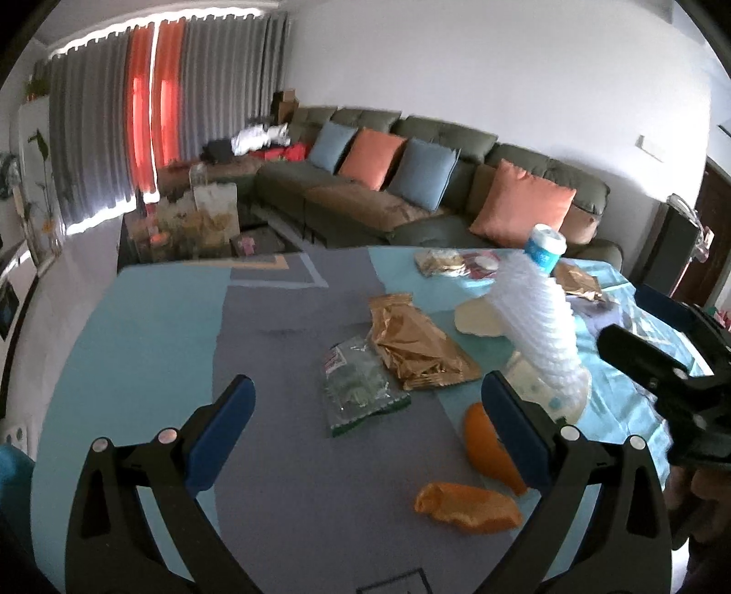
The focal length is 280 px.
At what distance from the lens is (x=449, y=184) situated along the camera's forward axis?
1425 mm

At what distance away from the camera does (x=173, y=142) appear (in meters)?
2.313

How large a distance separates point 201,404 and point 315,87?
3.359 metres

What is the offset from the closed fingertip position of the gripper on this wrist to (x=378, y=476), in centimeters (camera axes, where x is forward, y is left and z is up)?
(1.8, -0.7, -7.6)

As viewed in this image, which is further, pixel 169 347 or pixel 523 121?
pixel 523 121

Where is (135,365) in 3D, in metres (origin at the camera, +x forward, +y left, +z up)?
(0.173, 0.199, -0.058)

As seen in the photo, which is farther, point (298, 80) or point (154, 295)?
point (298, 80)

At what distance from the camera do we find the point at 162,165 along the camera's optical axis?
93.37 inches

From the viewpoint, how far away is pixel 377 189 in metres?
1.631

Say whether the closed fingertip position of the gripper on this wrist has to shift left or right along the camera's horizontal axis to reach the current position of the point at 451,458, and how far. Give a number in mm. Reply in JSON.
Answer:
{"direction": "right", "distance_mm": 56}

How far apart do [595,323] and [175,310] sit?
0.528m

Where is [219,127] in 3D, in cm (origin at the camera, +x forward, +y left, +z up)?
(260.9, 180.9, 207.3)

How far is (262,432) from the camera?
16.0cm

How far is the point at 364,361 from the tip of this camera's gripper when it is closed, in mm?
89

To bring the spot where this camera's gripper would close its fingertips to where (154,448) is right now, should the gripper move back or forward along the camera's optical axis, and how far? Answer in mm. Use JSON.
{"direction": "back", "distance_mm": 77}

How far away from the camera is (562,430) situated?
63mm

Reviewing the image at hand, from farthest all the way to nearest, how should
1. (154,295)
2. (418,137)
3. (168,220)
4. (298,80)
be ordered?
(298,80) > (418,137) > (168,220) > (154,295)

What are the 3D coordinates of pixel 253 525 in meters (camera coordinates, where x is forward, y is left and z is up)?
(0.111, 0.066, -0.130)

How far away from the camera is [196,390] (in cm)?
17.3

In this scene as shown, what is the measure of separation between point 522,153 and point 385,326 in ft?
5.224

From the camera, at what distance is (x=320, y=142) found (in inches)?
78.26

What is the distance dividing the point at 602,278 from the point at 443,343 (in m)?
0.476

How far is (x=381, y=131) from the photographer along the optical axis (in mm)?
1746

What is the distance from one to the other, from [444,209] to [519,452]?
1.525 m

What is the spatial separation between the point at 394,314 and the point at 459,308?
74 mm

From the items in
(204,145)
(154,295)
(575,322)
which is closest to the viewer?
(154,295)

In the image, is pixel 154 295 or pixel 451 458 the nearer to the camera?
pixel 451 458
